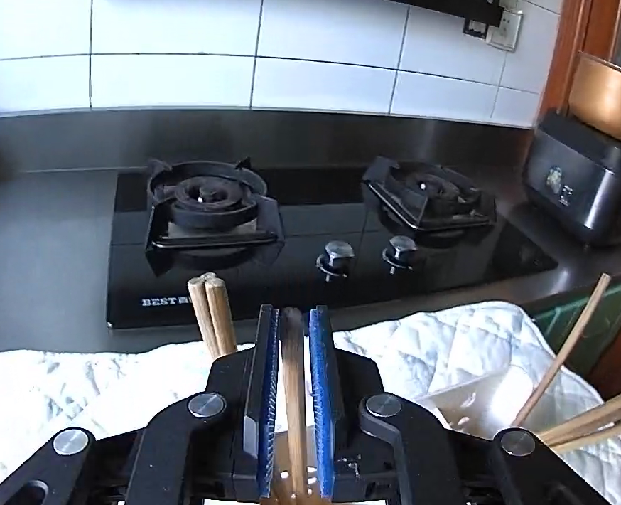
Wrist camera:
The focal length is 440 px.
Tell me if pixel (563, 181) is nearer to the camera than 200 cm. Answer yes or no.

Yes.

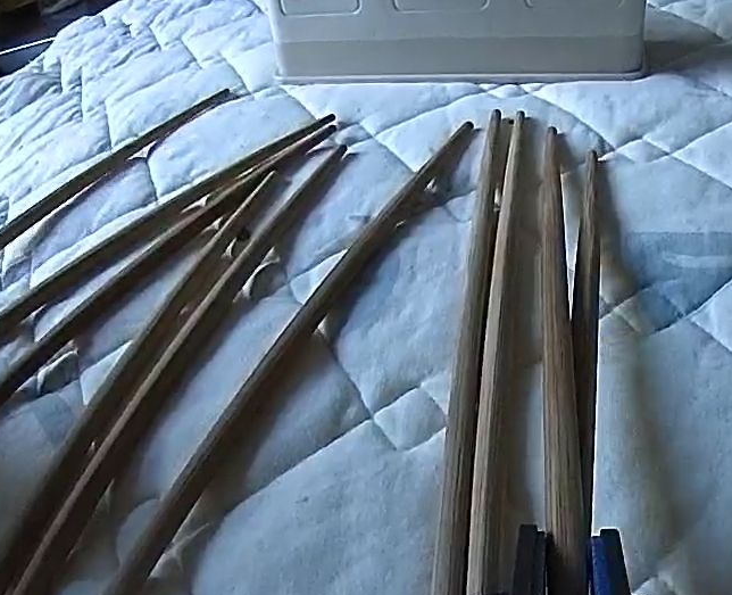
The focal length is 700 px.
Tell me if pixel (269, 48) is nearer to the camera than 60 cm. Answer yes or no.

Yes.

